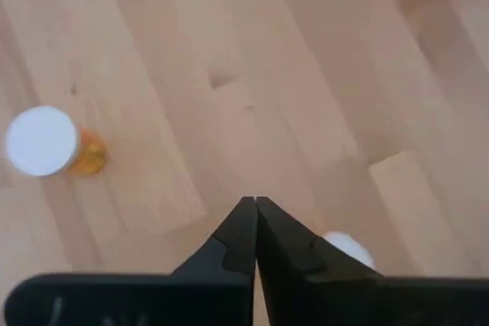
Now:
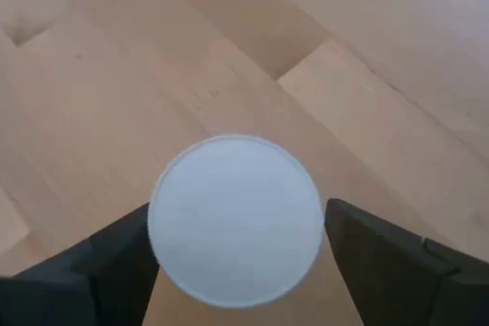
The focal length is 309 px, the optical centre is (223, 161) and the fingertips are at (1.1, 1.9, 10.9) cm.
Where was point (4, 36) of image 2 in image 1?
[207, 79]
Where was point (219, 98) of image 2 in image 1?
[331, 167]
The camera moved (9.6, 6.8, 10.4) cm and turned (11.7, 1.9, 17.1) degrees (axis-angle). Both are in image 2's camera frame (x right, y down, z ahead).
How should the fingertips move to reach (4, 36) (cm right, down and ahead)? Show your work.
Match in image 1: (207, 79)
Lens distortion: small
With the camera's turn undone = (207, 79) rotated by (-11.7, -1.9, -17.1) degrees = (184, 152)
Shift in x = 184 − 4 = 180 px
Pixels from centre = 184 − 223 = -39 px
Depth = (focal length × move right − pixels from centre × move ahead) ÷ shift = (309 × 9.6 − (-39) × 10.4) ÷ 180 = (2966.4 − (-405.6)) ÷ 180 = 3372 ÷ 180 = 18.7 cm
Right of the camera ≈ -13.4 cm
Down from the camera ≈ -7.7 cm
From the fingertips = (right, down, depth) − fingertips = (-13.4, -7.7, 18.7) − (1.1, 1.9, 10.9) = (-14.5, -9.6, 7.8) cm
Is that point where the fingertips would close? no
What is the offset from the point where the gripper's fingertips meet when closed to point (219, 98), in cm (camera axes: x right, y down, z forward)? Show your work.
Match in image 1: (331, 167)
Lens distortion: small
With the camera's turn undone = (331, 167) rotated by (-11.7, -1.9, -17.1) degrees = (328, 199)
Shift in x = 328 − 219 = 109 px
Pixels from centre = 328 − 223 = 105 px
Depth = (focal length × move right − pixels from centre × move ahead) ÷ shift = (309 × 9.6 − 105 × 10.4) ÷ 109 = (2966.4 − 1092) ÷ 109 = 1874.4 ÷ 109 = 17.2 cm
Right of the camera = (x − centre x) × depth ÷ focal length = (219 − 223) × 17.2 ÷ 309 = -0.2 cm
Down from the camera = (y − centre y) × depth ÷ focal length = (98 − 161) × 17.2 ÷ 309 = -3.5 cm
From the fingertips = (right, down, depth) − fingertips = (-0.2, -3.5, 17.2) − (1.1, 1.9, 10.9) = (-1.3, -5.4, 6.3) cm
Is that point where the fingertips would close? no
